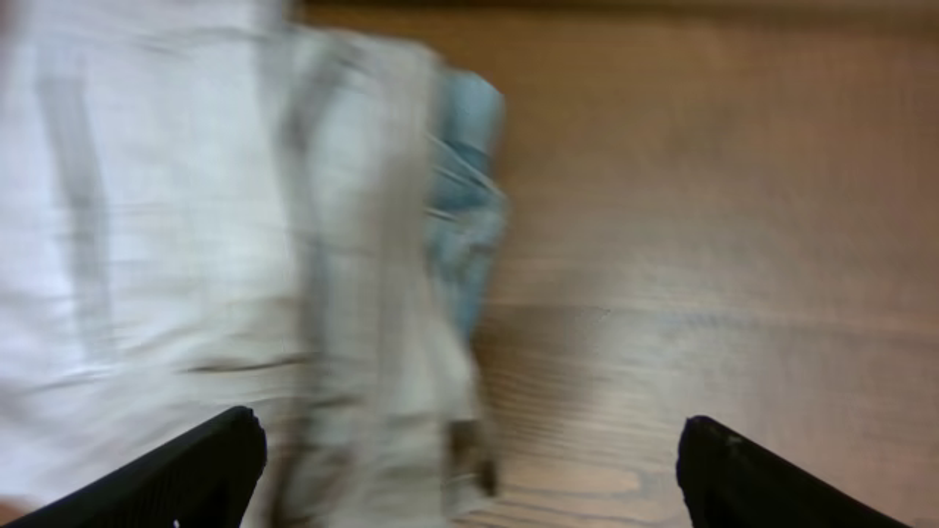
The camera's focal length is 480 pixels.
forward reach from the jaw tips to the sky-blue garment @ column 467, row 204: 12.4 cm.
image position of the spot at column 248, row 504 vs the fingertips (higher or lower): Lower.
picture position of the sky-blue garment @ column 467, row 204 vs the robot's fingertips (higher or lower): Higher.
